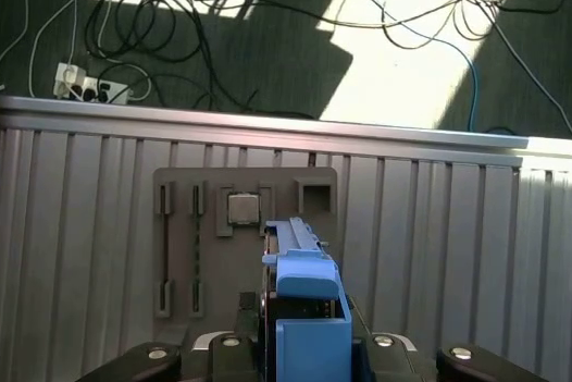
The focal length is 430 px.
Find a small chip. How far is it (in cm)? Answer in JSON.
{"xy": [240, 207], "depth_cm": 47.4}
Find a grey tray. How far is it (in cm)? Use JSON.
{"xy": [185, 237], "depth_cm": 48.0}
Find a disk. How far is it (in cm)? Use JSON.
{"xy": [303, 285], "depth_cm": 12.3}
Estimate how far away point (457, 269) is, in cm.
49.5
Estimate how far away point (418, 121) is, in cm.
137.2
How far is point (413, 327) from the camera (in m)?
0.492
